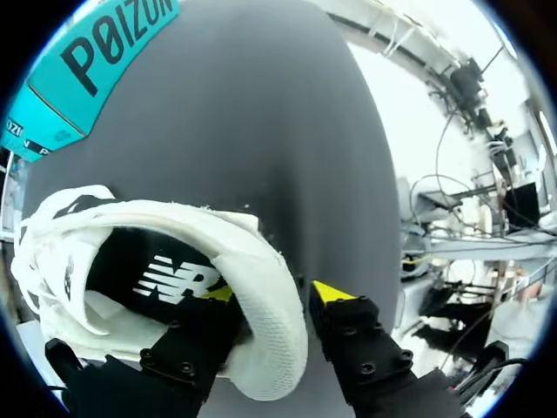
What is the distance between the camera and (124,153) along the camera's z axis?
13.6cm

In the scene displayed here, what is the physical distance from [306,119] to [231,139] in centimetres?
8.2

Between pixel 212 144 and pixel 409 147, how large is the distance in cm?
165.2

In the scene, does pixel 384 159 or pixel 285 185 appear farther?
pixel 384 159

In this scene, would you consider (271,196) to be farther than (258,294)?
Yes

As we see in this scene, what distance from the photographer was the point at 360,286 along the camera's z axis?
163mm

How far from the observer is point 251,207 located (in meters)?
0.154

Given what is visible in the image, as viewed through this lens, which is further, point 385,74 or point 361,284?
point 385,74

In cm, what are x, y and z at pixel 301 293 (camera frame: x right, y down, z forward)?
(2.1, 7.0, 15.1)

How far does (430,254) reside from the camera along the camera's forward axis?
650 millimetres

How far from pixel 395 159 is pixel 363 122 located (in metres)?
1.248

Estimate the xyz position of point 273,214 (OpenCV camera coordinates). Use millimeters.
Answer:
(-4, 1, 156)

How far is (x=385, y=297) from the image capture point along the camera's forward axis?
0.168 metres

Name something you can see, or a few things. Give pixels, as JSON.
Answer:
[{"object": "shoe", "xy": [261, 286]}, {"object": "dark insole", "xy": [174, 278]}]

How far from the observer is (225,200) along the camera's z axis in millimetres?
151

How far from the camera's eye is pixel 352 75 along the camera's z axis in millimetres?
207

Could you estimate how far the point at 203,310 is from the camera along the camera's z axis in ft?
0.235

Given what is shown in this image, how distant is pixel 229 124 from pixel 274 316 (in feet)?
0.541
